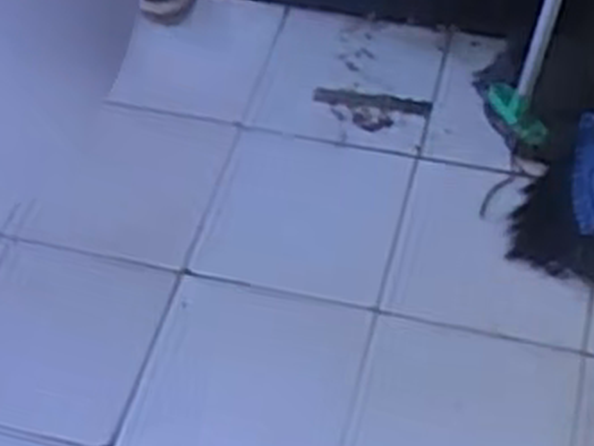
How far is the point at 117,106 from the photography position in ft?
6.027

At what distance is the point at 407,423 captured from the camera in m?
1.456

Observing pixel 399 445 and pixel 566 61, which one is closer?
pixel 399 445

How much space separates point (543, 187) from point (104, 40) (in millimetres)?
820

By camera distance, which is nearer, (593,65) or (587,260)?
(587,260)

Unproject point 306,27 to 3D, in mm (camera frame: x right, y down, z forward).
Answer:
(17, -332, 1832)

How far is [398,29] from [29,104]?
65.1 cm

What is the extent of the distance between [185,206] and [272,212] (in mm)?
143

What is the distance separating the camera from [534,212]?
5.313 feet

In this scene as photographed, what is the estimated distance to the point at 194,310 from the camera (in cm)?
159.8

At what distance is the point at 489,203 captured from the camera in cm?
162.9

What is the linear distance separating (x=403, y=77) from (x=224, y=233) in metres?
0.407

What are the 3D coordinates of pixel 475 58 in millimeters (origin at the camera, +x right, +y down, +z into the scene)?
(294, -272, 1768)

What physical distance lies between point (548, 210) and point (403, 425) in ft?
1.350

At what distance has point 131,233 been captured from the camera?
165.5 centimetres

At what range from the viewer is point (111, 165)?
5.869 feet

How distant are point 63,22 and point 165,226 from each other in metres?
0.524

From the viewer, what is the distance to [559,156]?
169.5cm

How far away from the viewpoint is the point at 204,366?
1.598 meters

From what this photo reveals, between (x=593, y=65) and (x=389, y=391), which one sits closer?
(x=389, y=391)

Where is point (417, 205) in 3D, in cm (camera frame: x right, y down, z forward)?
(18.6, -2.7, 164.8)
